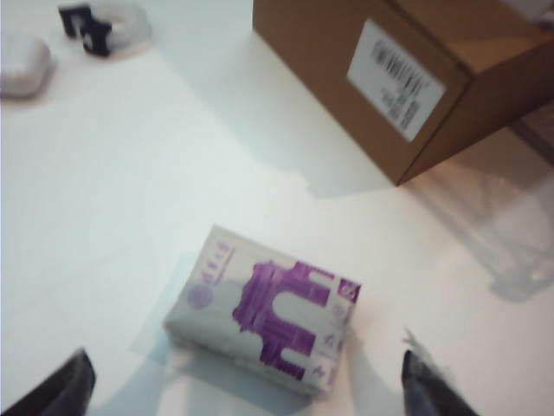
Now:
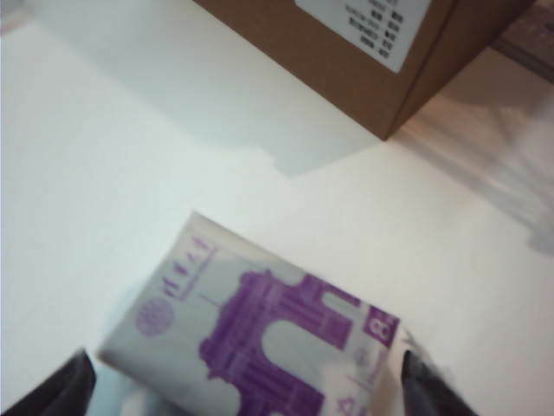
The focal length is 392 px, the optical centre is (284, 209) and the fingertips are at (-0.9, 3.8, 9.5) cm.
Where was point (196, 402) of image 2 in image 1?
[233, 347]
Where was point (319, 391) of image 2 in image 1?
[312, 333]
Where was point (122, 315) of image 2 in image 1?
[176, 297]
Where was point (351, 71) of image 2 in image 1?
[378, 133]
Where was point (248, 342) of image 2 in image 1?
[264, 307]
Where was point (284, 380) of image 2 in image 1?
[289, 328]
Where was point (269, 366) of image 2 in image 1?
[279, 320]
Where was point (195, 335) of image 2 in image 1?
[228, 306]
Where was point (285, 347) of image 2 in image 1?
[287, 308]
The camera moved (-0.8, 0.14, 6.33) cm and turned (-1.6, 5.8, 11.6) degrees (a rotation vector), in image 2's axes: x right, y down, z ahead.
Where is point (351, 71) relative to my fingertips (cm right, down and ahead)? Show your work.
Same point in image 1: (378, 133)
Lens distortion: small
With the camera's turn undone = (378, 133) rotated by (1.6, -5.8, -11.6) degrees = (320, 110)
Shift in y = 110 − 71 = 39 px
Pixels from centre = 110 − 209 = -99 px
Depth = (focal length × move down − pixels from centre × move ahead) / shift = (392 × 0.14 − (-99) × 6.33) / 39 = (54.88 − (-626.67)) / 39 = 681.55 / 39 = 17.5 cm
Right of the camera = (x − centre x) × depth / focal length = (351 − 284) × 17.5 / 392 = 3.0 cm
Down from the camera = (y − centre y) × depth / focal length = (71 − 209) × 17.5 / 392 = -6.2 cm
Offset = (right, down, depth) − fingertips = (3.0, -6.2, 17.5) − (-0.9, 3.8, 9.5) = (3.9, -10.0, 8.0) cm
Would the fingertips close on that exact spot? no
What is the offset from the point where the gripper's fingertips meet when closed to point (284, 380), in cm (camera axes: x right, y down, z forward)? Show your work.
Same point in image 1: (289, 328)
Lens distortion: small
With the camera's turn undone = (289, 328) rotated by (1.6, -5.8, -11.6) degrees = (272, 317)
Shift in y = 317 − 380 = -63 px
Pixels from centre = 317 − 209 = 108 px
Depth = (focal length × move down − pixels from centre × move ahead) / shift = (392 × 0.14 − 108 × 6.33) / (-63) = (54.88 − 683.64) / (-63) = -628.76 / (-63) = 10.0 cm
Right of the camera = (x − centre x) × depth / focal length = (284 − 284) × 10.0 / 392 = 0.0 cm
Down from the camera = (y − centre y) × depth / focal length = (380 − 209) × 10.0 / 392 = 4.4 cm
Offset = (right, down, depth) − fingertips = (0.0, 4.4, 10.0) − (-0.9, 3.8, 9.5) = (0.9, 0.6, 0.5) cm
Would the fingertips close on that exact spot? yes
